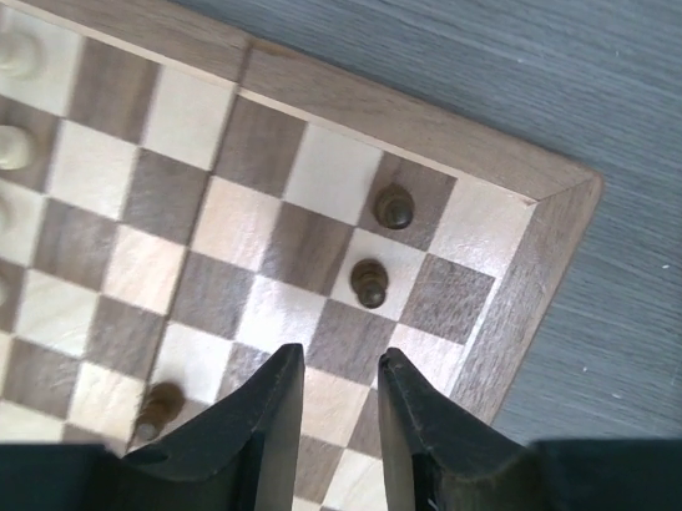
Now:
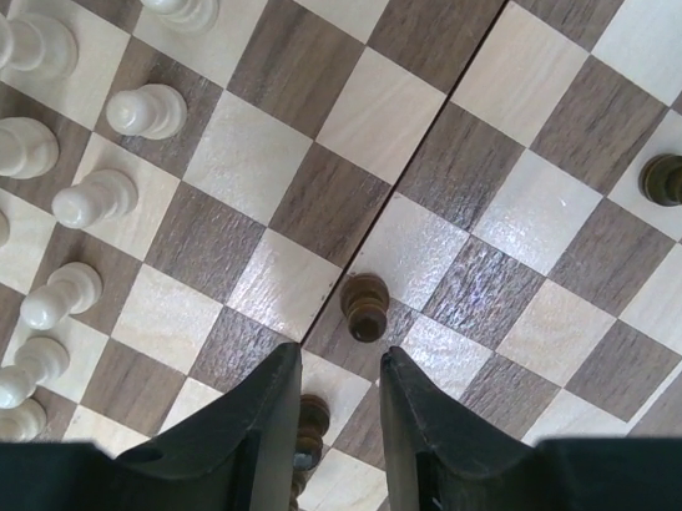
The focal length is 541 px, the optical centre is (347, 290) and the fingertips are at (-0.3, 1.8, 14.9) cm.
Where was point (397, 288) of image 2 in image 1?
[190, 390]
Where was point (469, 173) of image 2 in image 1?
[220, 298]
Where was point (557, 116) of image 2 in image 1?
[272, 246]
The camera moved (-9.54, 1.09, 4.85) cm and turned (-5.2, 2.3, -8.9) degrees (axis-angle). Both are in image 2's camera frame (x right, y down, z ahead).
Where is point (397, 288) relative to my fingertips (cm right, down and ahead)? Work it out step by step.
In image 1: (190, 390)
Lens distortion: small
Corrected for the turn = (190, 390) rotated by (5.2, -2.3, 8.9) degrees = (158, 314)
Disparity in x = 158 − 397 = -239 px
Pixels from centre = 158 − 347 = -189 px
Depth = (focal length × move right − pixels from centre × move ahead) ÷ disparity = (541 × (-9.54) − (-189) × 4.85) ÷ (-239) = (-5161.14 − (-916.65)) ÷ (-239) = -4244.49 ÷ (-239) = 17.8 cm
Right of the camera = (x − centre x) × depth ÷ focal length = (397 − 347) × 17.8 ÷ 541 = 1.6 cm
Down from the camera = (y − centre y) × depth ÷ focal length = (288 − 290) × 17.8 ÷ 541 = -0.1 cm
Offset = (right, down, depth) − fingertips = (1.6, -0.1, 17.8) − (-0.3, 1.8, 14.9) = (1.9, -1.9, 2.9) cm
Between the fingers? no
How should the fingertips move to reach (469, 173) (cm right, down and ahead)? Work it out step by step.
In image 1: (220, 298)
Lens distortion: small
Corrected for the turn = (220, 298) rotated by (5.2, -2.3, 8.9) degrees = (200, 227)
Disparity in x = 200 − 469 = -269 px
Pixels from centre = 200 − 347 = -147 px
Depth = (focal length × move right − pixels from centre × move ahead) ÷ disparity = (541 × (-9.54) − (-147) × 4.85) ÷ (-269) = (-5161.14 − (-712.95)) ÷ (-269) = -4448.19 ÷ (-269) = 16.5 cm
Right of the camera = (x − centre x) × depth ÷ focal length = (469 − 347) × 16.5 ÷ 541 = 3.7 cm
Down from the camera = (y − centre y) × depth ÷ focal length = (173 − 290) × 16.5 ÷ 541 = -3.6 cm
Offset = (right, down, depth) − fingertips = (3.7, -3.6, 16.5) − (-0.3, 1.8, 14.9) = (4.0, -5.4, 1.6) cm
Between the fingers? no
